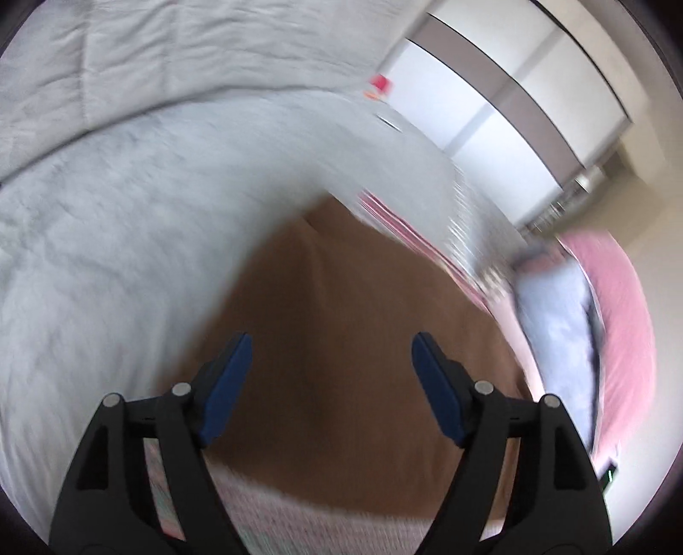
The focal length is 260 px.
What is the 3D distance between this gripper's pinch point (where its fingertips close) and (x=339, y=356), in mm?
138

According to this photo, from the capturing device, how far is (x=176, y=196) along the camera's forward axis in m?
0.28

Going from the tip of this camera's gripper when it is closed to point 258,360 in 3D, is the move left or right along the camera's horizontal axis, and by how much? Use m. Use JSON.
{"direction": "left", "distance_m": 0.067}

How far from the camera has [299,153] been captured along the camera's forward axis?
459mm

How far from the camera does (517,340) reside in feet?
1.63

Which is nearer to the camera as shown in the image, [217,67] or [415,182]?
[217,67]

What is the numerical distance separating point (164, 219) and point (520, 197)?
7.723ft

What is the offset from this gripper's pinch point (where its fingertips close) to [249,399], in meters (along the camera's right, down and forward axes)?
(-0.070, 0.072, 0.062)

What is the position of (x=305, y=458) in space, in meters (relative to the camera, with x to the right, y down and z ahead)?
(-0.025, 0.163, 0.185)

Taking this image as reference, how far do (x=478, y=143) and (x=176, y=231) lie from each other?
213.2 cm

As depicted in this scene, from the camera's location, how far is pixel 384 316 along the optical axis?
31.4 cm

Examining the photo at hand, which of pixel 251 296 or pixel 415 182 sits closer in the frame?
pixel 251 296

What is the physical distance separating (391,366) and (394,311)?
0.234 ft

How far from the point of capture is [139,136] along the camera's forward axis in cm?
25.9

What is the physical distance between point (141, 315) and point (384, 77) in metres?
1.94

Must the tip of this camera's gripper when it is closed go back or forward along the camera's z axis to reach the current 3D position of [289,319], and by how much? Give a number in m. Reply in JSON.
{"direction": "forward", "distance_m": 0.121}

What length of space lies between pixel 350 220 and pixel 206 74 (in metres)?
0.36

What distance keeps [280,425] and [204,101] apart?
1.662 feet

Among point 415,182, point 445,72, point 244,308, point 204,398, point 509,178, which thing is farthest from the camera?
point 509,178

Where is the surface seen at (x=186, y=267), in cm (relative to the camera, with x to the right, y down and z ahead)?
(-15.6, -0.4, 24.7)

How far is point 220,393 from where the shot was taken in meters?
0.07

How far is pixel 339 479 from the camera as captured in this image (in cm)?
18.6

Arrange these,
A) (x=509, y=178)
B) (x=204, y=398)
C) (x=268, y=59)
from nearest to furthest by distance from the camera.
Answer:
(x=204, y=398) < (x=268, y=59) < (x=509, y=178)

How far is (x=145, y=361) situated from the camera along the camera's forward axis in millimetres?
178

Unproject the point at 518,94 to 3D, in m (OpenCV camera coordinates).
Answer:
(1.388, -1.337, 1.258)

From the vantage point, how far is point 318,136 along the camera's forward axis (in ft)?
1.76

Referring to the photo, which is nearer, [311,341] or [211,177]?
[311,341]
